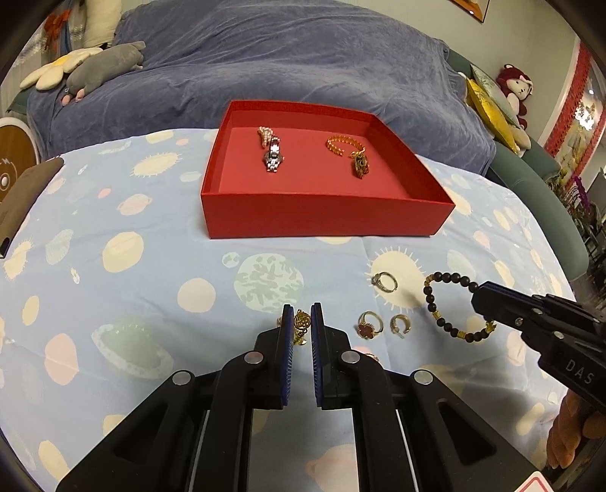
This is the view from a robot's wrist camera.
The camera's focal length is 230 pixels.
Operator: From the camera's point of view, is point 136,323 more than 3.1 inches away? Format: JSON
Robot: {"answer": true}
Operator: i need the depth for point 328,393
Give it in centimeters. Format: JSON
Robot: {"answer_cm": 6}
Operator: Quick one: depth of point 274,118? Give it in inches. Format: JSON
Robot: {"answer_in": 13}
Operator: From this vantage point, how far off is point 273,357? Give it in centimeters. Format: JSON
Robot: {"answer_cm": 8}
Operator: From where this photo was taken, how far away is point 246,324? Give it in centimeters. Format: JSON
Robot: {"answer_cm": 15}
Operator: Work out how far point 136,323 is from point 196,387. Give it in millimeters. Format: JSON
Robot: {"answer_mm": 112}
